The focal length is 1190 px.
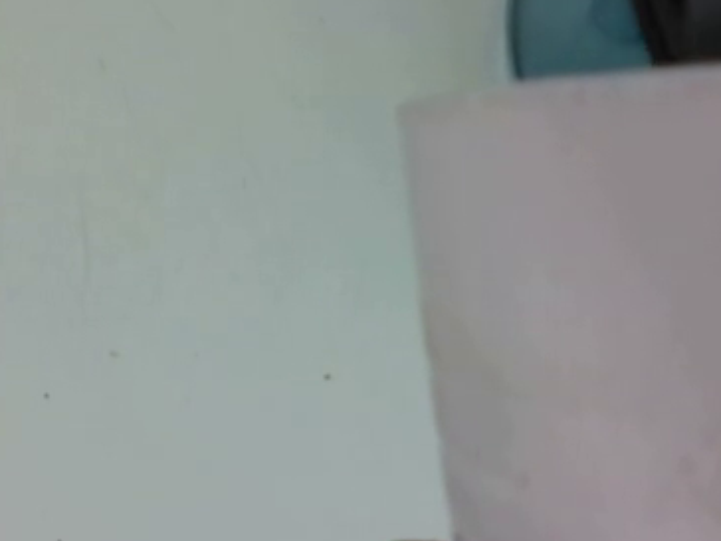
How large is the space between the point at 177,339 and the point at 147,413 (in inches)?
0.93

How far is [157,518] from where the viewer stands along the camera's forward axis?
12.50 inches

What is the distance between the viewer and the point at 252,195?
1.196 feet

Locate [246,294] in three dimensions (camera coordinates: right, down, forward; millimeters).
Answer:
(-34, 7, 351)

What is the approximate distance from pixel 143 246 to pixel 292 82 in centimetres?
7.7

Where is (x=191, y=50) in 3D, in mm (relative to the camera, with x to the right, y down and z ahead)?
(-54, -70, 379)

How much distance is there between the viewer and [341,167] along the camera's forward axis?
37.7 cm

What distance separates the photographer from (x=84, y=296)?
0.337 m

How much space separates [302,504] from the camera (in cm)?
33.0

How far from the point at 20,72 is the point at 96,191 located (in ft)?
0.147

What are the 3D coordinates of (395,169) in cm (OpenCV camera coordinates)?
(1.1, -3.2, 38.2)

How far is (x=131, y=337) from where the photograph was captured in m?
0.336

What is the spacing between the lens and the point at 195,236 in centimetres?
35.4

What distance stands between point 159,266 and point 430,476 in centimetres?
9.9

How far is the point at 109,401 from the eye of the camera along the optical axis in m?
0.327

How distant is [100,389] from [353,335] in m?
0.076

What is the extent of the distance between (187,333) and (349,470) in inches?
2.39

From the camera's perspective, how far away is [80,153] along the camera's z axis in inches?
13.97
